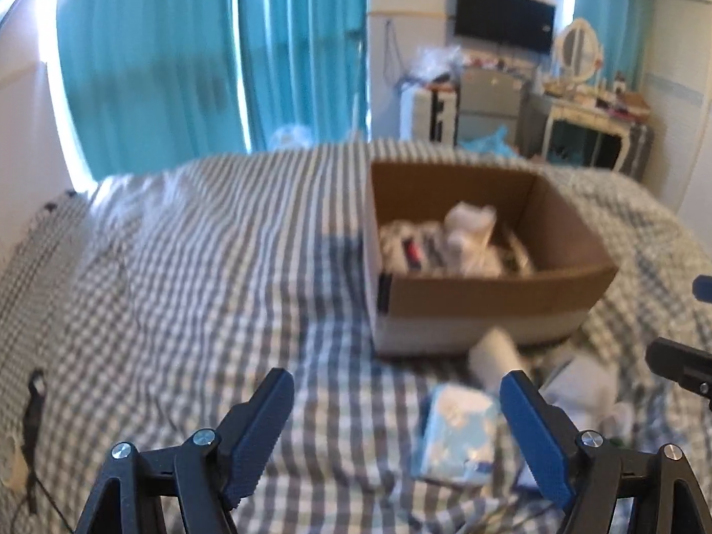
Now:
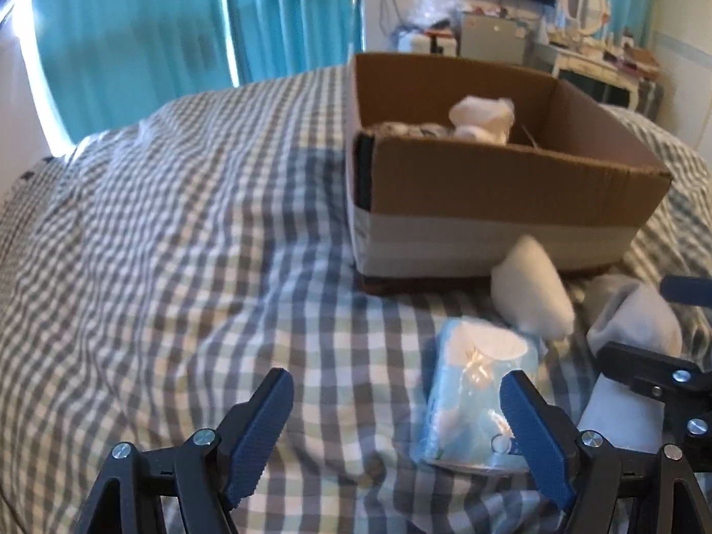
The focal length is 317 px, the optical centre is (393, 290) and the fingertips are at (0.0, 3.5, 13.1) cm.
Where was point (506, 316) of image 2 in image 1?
[478, 380]
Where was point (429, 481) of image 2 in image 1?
[422, 488]
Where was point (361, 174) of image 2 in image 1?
[382, 293]
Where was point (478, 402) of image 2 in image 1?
[455, 438]
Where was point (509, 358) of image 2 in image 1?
[478, 410]
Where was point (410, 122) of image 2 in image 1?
[414, 220]
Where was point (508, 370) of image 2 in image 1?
[476, 418]
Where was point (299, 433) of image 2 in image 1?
[337, 458]
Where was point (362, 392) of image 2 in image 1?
[379, 432]
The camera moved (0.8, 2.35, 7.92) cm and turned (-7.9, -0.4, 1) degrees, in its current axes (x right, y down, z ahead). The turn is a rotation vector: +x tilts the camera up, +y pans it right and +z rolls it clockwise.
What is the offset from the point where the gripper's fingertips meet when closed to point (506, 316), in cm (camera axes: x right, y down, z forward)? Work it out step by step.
Same point in image 1: (478, 380)
Lens distortion: small
With the camera's turn undone = (478, 380) rotated by (7.9, 0.4, -1) degrees = (479, 333)
Parallax in x = 479 - 506 = -27 px
Pixels from centre = 479 - 393 = 86 px
Depth = (focal length * move right - pixels from centre * move ahead) / parallax = (317 * 0.8 - 86 * 7.92) / (-27) = (253.6 - 681.12) / (-27) = -427.52 / (-27) = 15.8 cm
Right of the camera ~ 6.0 cm
Down from the camera ~ 1.3 cm
Offset = (right, down, depth) - fingertips = (6.0, 1.3, 15.8) - (0.0, 3.5, 13.1) = (6.0, -2.2, 2.7) cm
Is that point where the fingertips would close? no
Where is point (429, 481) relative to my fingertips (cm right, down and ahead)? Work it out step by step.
Same point in image 1: (422, 488)
Lens distortion: too large to triangulate
Depth by eye ~ 11.9 cm
Right of the camera ~ 1.6 cm
Down from the camera ~ 8.3 cm
Offset = (right, down, depth) - fingertips = (1.6, 8.3, 11.9) - (0.0, 3.5, 13.1) = (1.6, 4.8, -1.2) cm
Is that point where the fingertips would close? no
